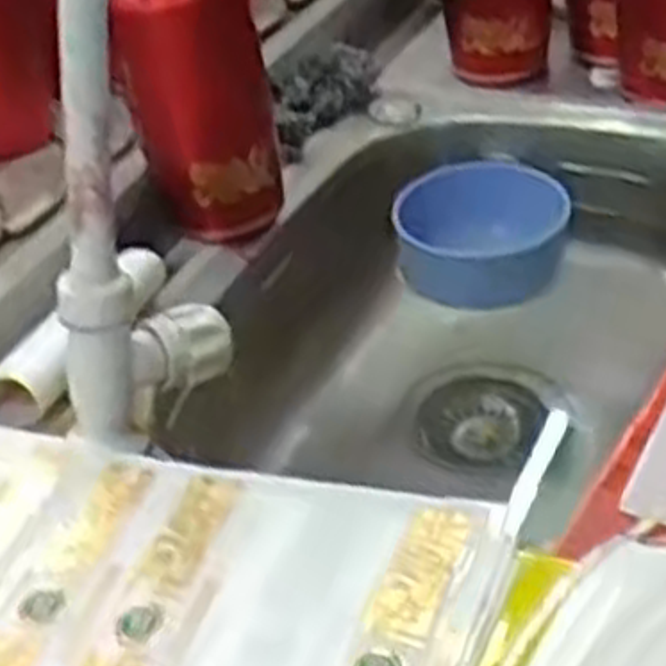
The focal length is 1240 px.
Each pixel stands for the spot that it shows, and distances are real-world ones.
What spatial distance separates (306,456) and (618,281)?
9.81 inches

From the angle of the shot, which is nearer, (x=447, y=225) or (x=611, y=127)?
(x=447, y=225)

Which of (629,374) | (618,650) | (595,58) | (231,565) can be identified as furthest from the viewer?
(595,58)

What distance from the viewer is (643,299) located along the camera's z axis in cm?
84.7

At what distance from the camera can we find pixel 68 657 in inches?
20.33

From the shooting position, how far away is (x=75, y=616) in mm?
533

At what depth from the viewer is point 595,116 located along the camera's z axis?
90.0 centimetres

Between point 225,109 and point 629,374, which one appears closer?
point 225,109

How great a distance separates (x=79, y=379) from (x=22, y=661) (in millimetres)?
144

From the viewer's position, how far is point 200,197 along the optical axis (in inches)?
30.24

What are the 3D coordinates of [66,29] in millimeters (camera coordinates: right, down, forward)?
(-113, -129, 536)

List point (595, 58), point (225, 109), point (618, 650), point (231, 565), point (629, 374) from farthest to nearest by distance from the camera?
point (595, 58) → point (629, 374) → point (225, 109) → point (231, 565) → point (618, 650)

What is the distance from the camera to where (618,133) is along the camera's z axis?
2.922ft

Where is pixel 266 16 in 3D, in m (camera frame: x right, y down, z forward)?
(-0.055, -0.264, 1.041)

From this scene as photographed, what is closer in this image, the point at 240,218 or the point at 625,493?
the point at 625,493

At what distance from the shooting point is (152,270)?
707 mm

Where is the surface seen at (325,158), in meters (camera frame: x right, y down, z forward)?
(-0.005, -0.125, 0.886)

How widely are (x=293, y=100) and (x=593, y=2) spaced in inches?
9.65

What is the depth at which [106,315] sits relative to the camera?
0.59 meters

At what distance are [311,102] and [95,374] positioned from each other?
356mm

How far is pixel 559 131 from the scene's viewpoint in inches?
35.99

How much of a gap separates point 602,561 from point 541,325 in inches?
13.25

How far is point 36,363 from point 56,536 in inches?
3.97
